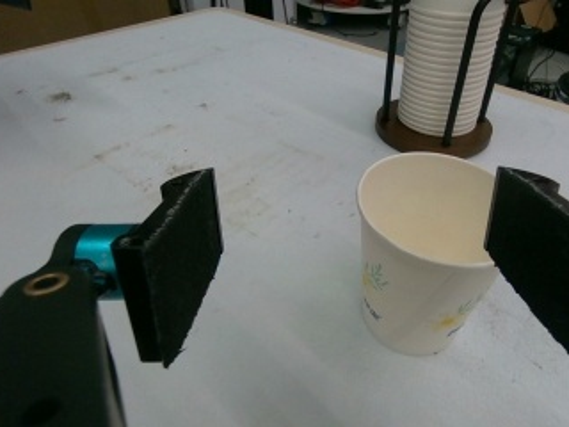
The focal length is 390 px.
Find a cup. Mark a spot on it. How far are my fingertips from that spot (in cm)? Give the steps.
Where the fingertips would meet: pixel (353, 235), depth ~ 11.2 cm
Cup: pixel (424, 191), depth ~ 19.6 cm
Forward = object depth - fingertip depth = 19.6 - 11.2 = 8.4 cm
Right of the fingertips ~ 4.2 cm
Down from the fingertips ~ -1.8 cm
Total distance = sqrt(forward**2 + right**2 + down**2) = sqrt(8.4**2 + 4.2**2 + (-1.8)**2) = 9.6 cm
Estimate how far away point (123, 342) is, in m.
0.20
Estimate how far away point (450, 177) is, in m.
0.19
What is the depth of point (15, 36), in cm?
151.7
